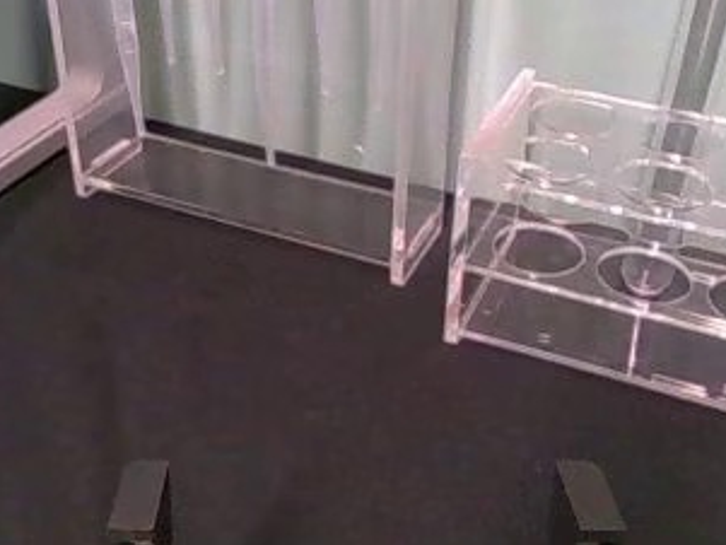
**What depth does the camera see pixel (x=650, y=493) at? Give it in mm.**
Close to 283 mm.

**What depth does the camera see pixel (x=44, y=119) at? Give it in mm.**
Close to 436 mm.

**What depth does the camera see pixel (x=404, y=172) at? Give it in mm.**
Close to 348 mm.

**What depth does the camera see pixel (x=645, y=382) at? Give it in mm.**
Close to 318 mm.

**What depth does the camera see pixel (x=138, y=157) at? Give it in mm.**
Close to 428 mm.

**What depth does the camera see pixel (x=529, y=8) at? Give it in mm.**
Close to 360 mm.

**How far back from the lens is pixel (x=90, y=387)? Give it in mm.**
311 mm or so.

